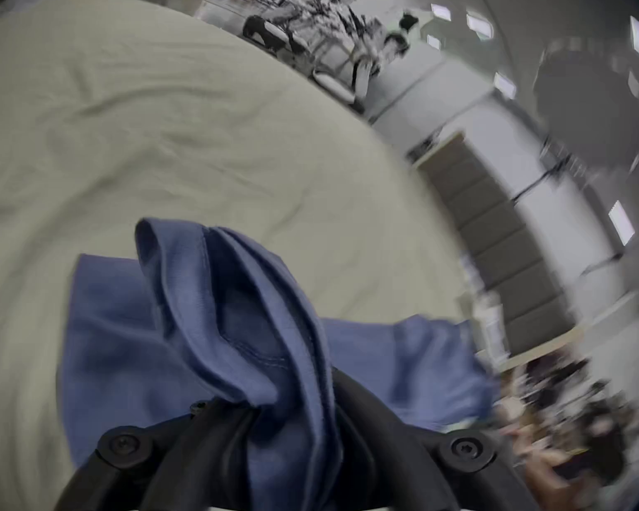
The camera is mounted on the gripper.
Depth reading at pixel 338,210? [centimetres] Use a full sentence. Measured from the camera, pixel 338,210 is 35.0 cm away.
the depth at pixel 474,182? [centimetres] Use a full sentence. Pixel 474,182 is at a depth of 97.8 cm.
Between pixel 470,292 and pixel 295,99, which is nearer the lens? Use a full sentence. When pixel 295,99 and pixel 470,292 are compared by distance to the camera, the closer is pixel 295,99.
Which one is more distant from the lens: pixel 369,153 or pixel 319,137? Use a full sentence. Of the two, pixel 369,153 and pixel 319,137, the farther is pixel 369,153.
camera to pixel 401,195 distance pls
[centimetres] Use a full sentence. The scene depth at pixel 401,195 is 67.2 cm.
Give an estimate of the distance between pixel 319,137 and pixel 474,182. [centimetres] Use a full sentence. Going straight from pixel 319,137 to pixel 474,182 covers 93.1 cm.
